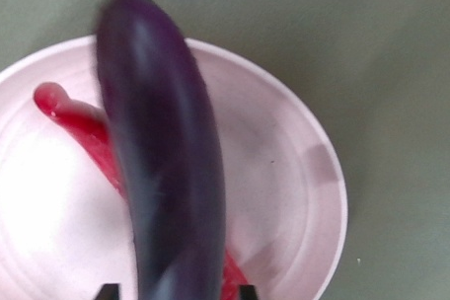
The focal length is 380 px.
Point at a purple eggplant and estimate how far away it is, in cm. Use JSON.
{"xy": [156, 102], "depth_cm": 12.2}
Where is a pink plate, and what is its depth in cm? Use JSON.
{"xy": [32, 229], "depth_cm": 20.4}
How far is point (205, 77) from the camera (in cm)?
16.9
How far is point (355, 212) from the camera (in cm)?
21.7
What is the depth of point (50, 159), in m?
0.189
